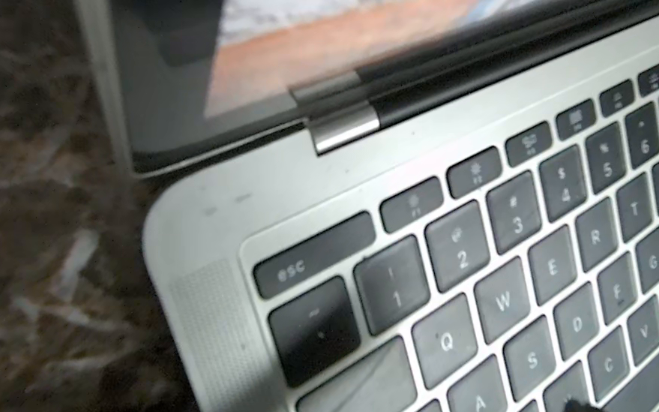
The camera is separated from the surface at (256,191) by 4 inches.
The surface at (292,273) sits 4 inches from the camera.
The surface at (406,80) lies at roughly 4 inches from the camera.
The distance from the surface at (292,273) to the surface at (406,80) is 2 inches.
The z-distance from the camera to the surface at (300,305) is 4 inches.
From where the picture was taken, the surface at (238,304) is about 4 inches away.
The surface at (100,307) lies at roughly 4 inches from the camera.
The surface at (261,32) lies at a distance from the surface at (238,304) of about 2 inches.
